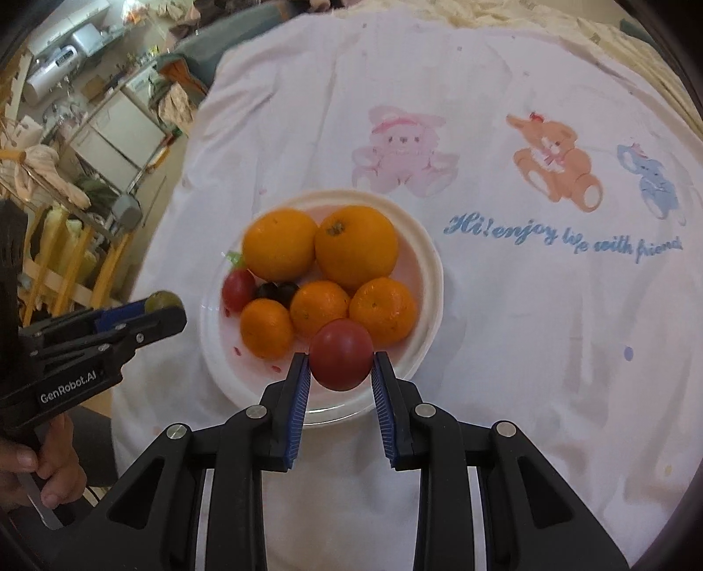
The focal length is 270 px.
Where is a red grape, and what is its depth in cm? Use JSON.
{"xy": [342, 348], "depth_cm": 11.2}
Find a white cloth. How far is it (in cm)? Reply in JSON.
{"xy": [570, 337], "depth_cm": 13.7}
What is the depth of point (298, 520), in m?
0.14
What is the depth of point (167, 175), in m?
1.54
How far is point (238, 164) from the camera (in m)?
0.29
